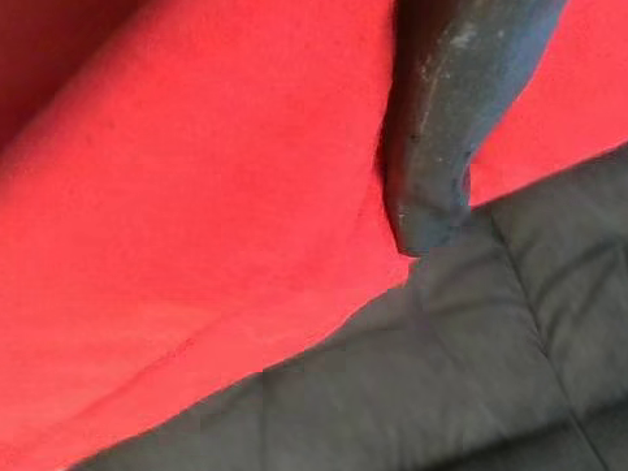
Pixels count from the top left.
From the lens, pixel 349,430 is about 0.650 meters away.
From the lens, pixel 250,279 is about 0.070 meters away.
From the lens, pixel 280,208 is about 0.064 meters away.
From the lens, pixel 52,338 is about 0.071 meters away.
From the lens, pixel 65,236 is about 0.061 meters away.
